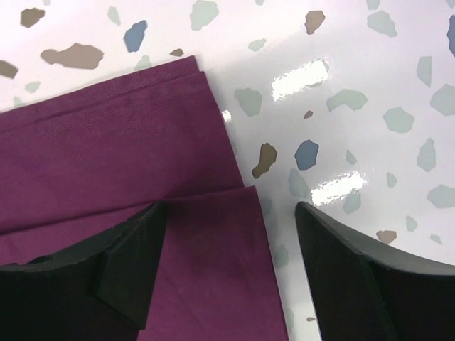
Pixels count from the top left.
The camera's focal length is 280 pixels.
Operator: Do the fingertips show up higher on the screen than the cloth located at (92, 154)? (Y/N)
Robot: N
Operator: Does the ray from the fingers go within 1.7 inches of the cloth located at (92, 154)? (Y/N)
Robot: N
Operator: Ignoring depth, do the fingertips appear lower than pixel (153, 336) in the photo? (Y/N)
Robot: N
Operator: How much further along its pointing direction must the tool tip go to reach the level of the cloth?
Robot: ~0.8 inches
